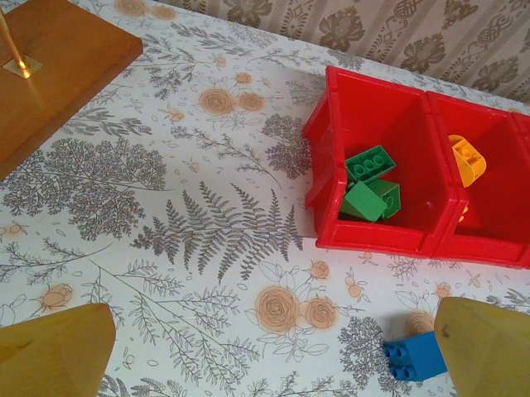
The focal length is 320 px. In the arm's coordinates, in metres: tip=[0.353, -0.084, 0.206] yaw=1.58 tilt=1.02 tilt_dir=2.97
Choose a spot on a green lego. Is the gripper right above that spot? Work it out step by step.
Green lego: at (385, 189)
Spot straight below the gripper: (205, 363)
Error right in the picture ≈ 0.168 m
Error up in the picture ≈ 0.161 m
Picture right, in the arm's axes = (cos(yaw), sin(yaw)) = (cos(1.58), sin(1.58)) = (-0.009, 1.000)
Picture up, in the arm's axes = (-sin(yaw), cos(yaw)) = (-1.000, -0.009)
Move = error right × picture right + error up × picture up = 0.168 × (-0.009, 1.000) + 0.161 × (-1.000, -0.009) = (-0.163, 0.167) m
Target = tip + move = (0.353, -0.084) + (-0.163, 0.167) = (0.190, 0.083) m
Length of the move = √((-0.163)² + 0.167²) = 0.233 m
Lined up (within 0.02 m)? 0.233 ≥ 0.02, so no
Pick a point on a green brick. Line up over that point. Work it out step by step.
Green brick: at (361, 203)
Spot straight below the gripper: (205, 363)
Error right in the picture ≈ 0.136 m
Error up in the picture ≈ 0.141 m
Picture right, in the arm's axes = (cos(yaw), sin(yaw)) = (cos(1.58), sin(1.58)) = (-0.009, 1.000)
Picture up, in the arm's axes = (-sin(yaw), cos(yaw)) = (-1.000, -0.009)
Move = error right × picture right + error up × picture up = 0.136 × (-0.009, 1.000) + 0.141 × (-1.000, -0.009) = (-0.142, 0.135) m
Target = tip + move = (0.353, -0.084) + (-0.142, 0.135) = (0.211, 0.051) m
Length of the move = √((-0.142)² + 0.135²) = 0.196 m
Already lined up (within 0.02 m)? 0.196 ≥ 0.02, so no
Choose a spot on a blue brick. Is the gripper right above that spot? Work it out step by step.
Blue brick: at (416, 360)
Spot straight below the gripper: (205, 363)
Error right in the picture ≈ 0.168 m
Error up in the picture ≈ 0.001 m
Picture right, in the arm's axes = (cos(yaw), sin(yaw)) = (cos(1.58), sin(1.58)) = (-0.009, 1.000)
Picture up, in the arm's axes = (-sin(yaw), cos(yaw)) = (-1.000, -0.009)
Move = error right × picture right + error up × picture up = 0.168 × (-0.009, 1.000) + 0.001 × (-1.000, -0.009) = (-0.003, 0.168) m
Target = tip + move = (0.353, -0.084) + (-0.003, 0.168) = (0.350, 0.084) m
Length of the move = √((-0.003)² + 0.168²) = 0.168 m
Lined up (within 0.02 m)? 0.168 ≥ 0.02, so no
